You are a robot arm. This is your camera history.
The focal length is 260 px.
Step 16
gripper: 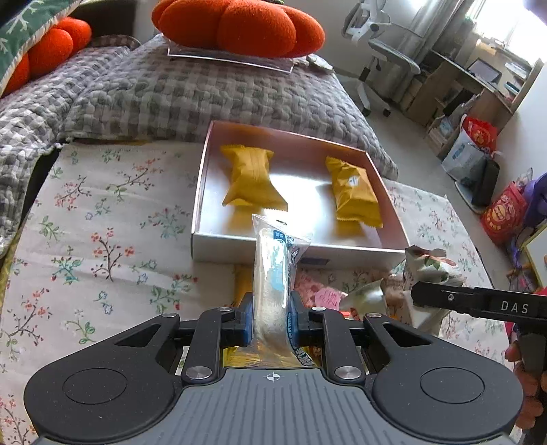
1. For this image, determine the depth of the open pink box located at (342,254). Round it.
About 0.26 metres.
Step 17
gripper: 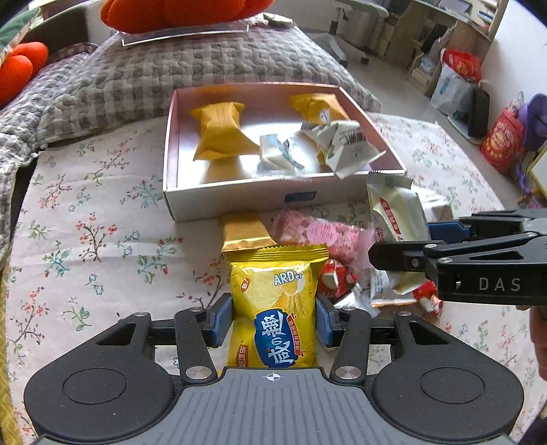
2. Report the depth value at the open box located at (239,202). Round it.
About 0.24 metres.
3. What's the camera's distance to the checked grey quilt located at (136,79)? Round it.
About 0.28 metres.
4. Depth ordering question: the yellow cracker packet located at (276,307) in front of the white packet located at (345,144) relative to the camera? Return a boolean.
True
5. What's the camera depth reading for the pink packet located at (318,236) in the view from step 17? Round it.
About 0.22 metres.
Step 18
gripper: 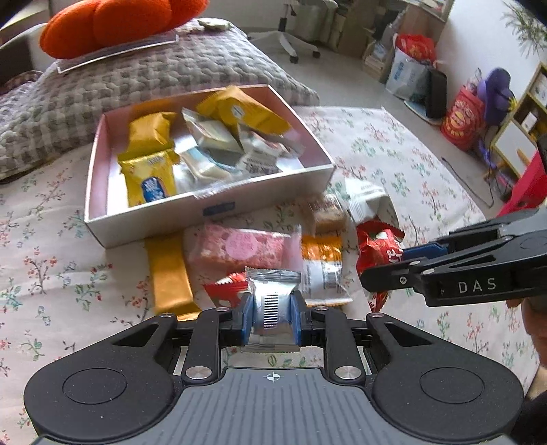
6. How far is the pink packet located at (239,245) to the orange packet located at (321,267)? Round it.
About 0.08 metres.
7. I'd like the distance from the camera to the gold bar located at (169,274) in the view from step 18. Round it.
About 0.21 metres.
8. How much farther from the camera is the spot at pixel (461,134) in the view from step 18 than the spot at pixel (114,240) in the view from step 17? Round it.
0.91 metres.
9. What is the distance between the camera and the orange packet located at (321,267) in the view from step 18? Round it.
About 0.23 metres.
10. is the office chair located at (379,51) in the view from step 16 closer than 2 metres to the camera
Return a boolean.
True
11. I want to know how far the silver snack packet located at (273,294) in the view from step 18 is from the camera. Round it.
About 0.15 metres.
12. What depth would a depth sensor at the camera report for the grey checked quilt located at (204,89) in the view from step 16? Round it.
About 0.33 metres.
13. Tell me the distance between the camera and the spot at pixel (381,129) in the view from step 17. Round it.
About 0.38 metres.
